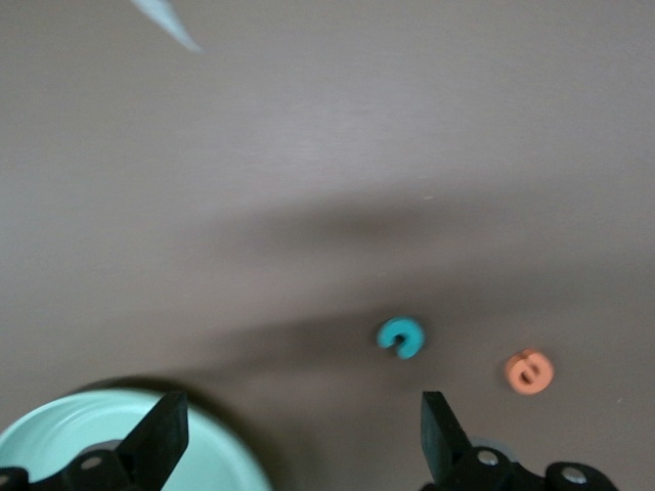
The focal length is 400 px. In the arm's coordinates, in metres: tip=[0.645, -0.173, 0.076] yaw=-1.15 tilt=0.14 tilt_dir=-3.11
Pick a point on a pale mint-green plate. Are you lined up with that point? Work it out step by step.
Pale mint-green plate: pixel (44, 440)
Going straight down, the gripper lands at: (320, 321)
Gap right in the picture ≈ -0.182 m
Gap up in the picture ≈ -0.076 m
Picture right, in the arm's axes = (cos(yaw), sin(yaw)) = (cos(-1.15), sin(-1.15)) = (0.408, -0.913)
Picture up, in the arm's axes = (-sin(yaw), cos(yaw)) = (0.913, 0.408)
Move = gap right × picture right + gap up × picture up = -0.182 × (0.408, -0.913) + (-0.076) × (0.913, 0.408) = (-0.144, 0.135) m
Target = tip + move = (0.645, -0.173) + (-0.144, 0.135) = (0.501, -0.038) m
Distance to move = √((-0.144)² + 0.135²) = 0.197 m
Lined up (within 0.02 m)? 0.197 ≥ 0.02, so no
